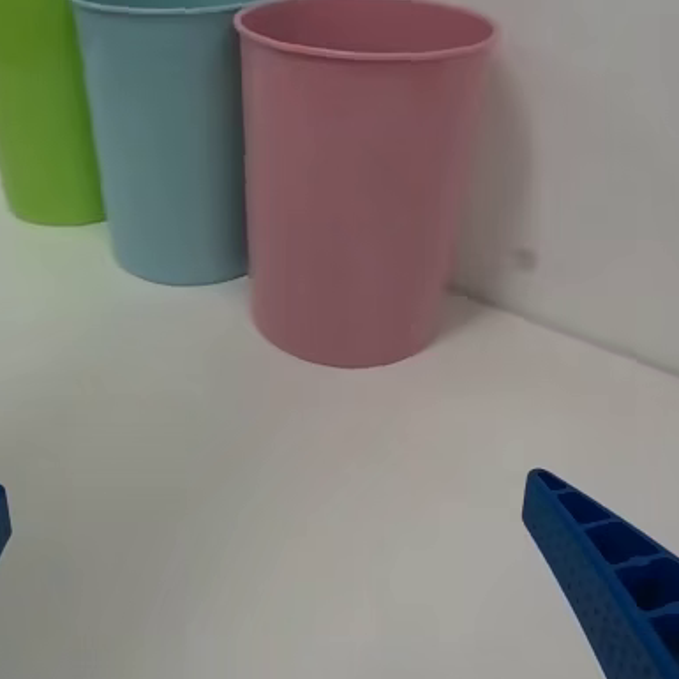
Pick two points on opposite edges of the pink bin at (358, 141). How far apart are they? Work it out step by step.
Actual size ≈ 14.1 cm
Opposite edges: (247, 180), (464, 180)
Apparent size = 464 − 247 = 217 px
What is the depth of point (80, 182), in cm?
64.7
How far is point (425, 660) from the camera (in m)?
0.323
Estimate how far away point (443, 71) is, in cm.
37.6
